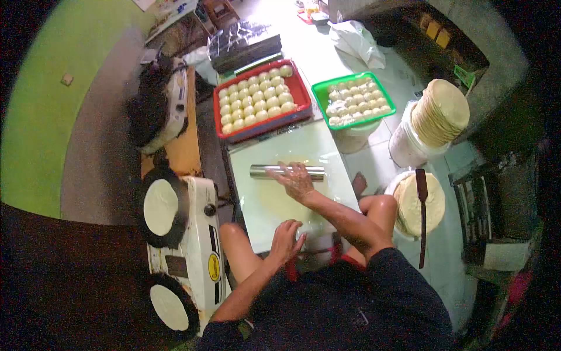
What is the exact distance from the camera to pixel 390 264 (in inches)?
10.77

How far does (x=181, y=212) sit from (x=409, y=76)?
177.3 centimetres

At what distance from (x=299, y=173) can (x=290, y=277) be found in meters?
0.306

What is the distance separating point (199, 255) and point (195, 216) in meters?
0.146

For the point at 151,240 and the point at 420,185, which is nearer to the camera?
the point at 420,185

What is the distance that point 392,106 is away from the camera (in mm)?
664

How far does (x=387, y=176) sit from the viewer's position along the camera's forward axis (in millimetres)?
1015

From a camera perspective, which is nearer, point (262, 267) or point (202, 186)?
point (262, 267)

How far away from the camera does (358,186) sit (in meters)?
1.005

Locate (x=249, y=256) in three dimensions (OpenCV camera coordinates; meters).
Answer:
(-0.091, 0.281, 0.581)

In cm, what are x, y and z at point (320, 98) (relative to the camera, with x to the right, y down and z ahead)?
(21.1, -35.6, 76.2)

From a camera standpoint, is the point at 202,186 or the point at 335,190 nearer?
the point at 335,190

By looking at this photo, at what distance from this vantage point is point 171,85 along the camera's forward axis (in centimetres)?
83.0

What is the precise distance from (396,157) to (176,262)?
4.108 feet

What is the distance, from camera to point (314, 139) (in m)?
0.651

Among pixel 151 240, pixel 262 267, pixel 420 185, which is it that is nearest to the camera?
pixel 262 267

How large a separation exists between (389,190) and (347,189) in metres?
0.267

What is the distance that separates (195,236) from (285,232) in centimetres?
33.8

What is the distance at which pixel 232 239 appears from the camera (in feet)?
1.968

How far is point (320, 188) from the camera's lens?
595 millimetres

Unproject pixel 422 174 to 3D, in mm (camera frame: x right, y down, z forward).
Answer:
(567, -7, 521)

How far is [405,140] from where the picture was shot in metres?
0.719

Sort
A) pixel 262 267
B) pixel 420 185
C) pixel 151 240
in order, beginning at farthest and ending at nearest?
pixel 151 240, pixel 420 185, pixel 262 267
